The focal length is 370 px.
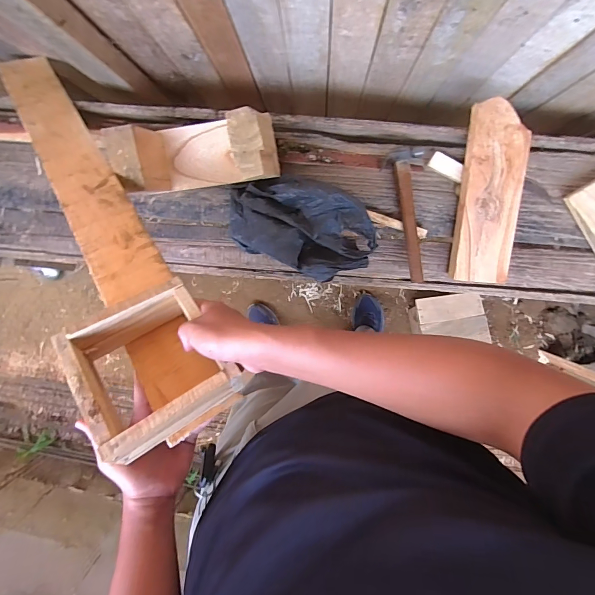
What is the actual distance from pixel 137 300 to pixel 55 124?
508 mm

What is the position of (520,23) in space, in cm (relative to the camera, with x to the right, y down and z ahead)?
(34.8, -42.8, 53.8)

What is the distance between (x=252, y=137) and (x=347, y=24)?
9.70 inches

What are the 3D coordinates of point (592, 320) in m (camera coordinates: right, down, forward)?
(1.113, 0.085, 1.323)

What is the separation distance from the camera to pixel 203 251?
80.1cm

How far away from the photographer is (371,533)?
243 mm

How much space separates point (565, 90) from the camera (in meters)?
0.728

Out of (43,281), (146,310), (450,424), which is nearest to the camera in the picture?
(450,424)

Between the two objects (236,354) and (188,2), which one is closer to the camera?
(236,354)

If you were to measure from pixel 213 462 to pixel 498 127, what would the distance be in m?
0.791

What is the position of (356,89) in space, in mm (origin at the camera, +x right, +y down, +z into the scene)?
(140, -487, 833)

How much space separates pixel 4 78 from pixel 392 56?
2.595ft

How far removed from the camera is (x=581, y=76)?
26.61 inches

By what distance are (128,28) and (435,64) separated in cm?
57.5

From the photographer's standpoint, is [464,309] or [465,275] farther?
[464,309]

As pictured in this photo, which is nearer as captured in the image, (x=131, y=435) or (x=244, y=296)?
(x=131, y=435)

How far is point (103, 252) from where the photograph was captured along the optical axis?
56.3 cm

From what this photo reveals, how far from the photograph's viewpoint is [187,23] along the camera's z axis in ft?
2.079

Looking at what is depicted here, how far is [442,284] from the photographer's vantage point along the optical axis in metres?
0.777

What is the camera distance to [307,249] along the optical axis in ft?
2.257

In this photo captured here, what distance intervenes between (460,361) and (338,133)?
60.9 centimetres

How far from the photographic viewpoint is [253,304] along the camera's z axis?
4.385ft

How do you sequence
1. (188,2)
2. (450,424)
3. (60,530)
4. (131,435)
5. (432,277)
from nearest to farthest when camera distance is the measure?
(450,424), (131,435), (188,2), (432,277), (60,530)
